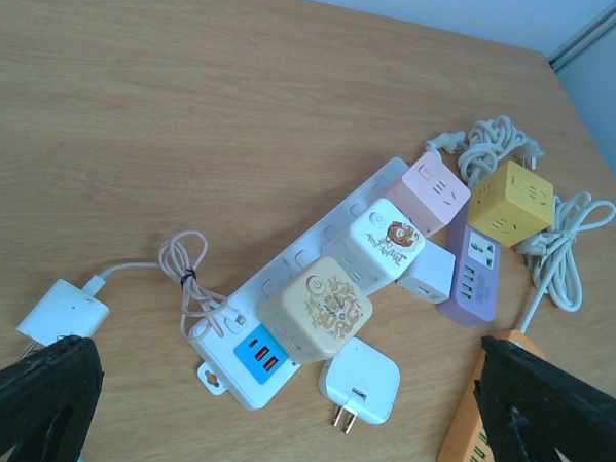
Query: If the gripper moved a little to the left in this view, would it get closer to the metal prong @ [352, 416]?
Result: no
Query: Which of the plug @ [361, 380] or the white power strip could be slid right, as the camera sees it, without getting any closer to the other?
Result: the plug
